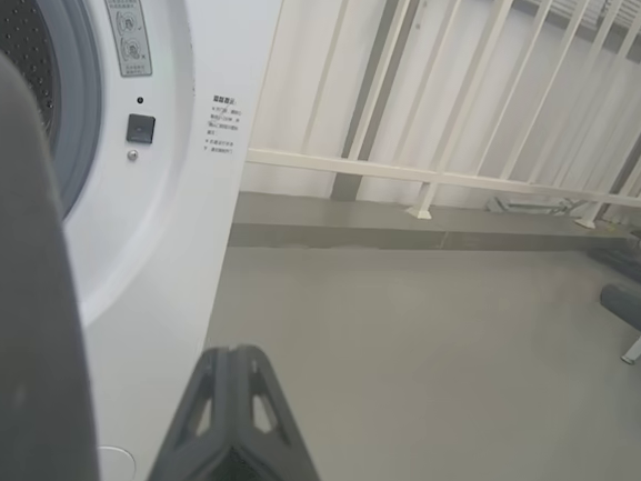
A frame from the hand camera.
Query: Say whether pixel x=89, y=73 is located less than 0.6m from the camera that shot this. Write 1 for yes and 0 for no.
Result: 1
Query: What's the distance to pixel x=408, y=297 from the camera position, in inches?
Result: ~55.5in
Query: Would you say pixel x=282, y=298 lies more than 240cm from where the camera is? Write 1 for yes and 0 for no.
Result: 0
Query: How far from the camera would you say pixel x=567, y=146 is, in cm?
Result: ~202.2cm
